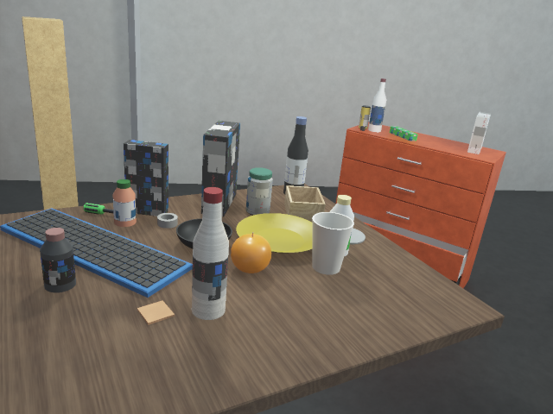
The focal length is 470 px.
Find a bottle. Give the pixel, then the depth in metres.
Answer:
(123, 204), 1.088 metres

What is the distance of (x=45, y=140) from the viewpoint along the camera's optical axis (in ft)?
7.636

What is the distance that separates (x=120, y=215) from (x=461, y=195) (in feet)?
6.313

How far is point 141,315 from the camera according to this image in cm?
80.8

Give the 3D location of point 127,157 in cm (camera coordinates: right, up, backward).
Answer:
(-35.8, 11.9, -112.5)

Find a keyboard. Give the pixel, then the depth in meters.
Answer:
(104,252), 0.961 meters

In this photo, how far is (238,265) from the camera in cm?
94.0

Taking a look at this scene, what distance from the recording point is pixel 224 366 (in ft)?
2.345

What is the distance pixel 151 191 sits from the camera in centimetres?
115.4

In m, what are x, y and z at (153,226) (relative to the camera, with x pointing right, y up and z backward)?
(-0.296, -0.047, -1.127)

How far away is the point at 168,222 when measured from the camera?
44.05 inches

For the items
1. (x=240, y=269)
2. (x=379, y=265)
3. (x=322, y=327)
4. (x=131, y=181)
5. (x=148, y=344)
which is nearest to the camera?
(x=148, y=344)

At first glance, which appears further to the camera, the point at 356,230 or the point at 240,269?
the point at 356,230

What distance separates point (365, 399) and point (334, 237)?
1.242 m

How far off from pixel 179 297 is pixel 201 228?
17.8cm

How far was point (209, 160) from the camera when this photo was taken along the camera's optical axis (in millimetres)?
1158

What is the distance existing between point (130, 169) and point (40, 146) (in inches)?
57.54

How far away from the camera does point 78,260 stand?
93.0 centimetres

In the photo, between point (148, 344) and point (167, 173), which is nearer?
point (148, 344)
